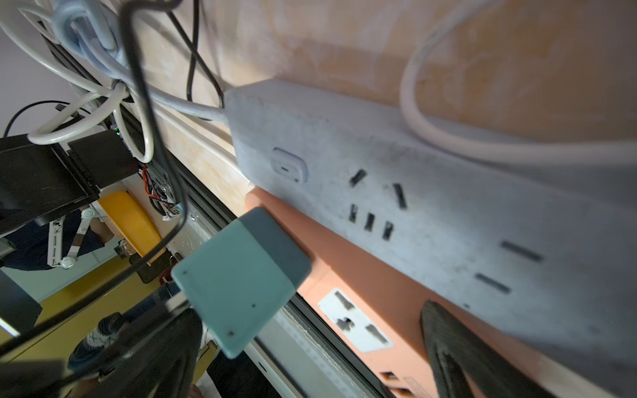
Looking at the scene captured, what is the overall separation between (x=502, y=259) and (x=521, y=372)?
0.034 metres

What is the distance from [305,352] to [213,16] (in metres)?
0.326

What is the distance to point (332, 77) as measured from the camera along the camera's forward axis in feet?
0.276

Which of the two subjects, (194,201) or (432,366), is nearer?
(432,366)

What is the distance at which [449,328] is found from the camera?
76 mm

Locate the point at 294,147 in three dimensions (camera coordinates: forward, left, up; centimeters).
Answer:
(7.8, 0.6, 1.5)

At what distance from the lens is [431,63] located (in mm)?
64

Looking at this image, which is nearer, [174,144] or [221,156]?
[221,156]

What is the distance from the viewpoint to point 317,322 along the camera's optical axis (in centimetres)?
22.0

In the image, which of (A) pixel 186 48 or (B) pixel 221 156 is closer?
(A) pixel 186 48

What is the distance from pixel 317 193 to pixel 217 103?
10.0cm

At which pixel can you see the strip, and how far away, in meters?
(362, 275), 0.093 meters

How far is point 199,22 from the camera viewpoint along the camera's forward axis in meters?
0.114

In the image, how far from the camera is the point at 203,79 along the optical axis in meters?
0.137

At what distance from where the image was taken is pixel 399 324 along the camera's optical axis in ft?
0.281

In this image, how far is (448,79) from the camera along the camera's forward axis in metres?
0.063

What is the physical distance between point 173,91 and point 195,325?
0.510ft

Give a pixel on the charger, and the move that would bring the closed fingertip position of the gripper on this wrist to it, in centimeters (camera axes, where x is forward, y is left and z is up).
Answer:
[241, 279], offset (-0.3, 3.0, 1.7)

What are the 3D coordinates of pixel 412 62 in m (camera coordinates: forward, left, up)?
(0.065, -0.029, 0.036)
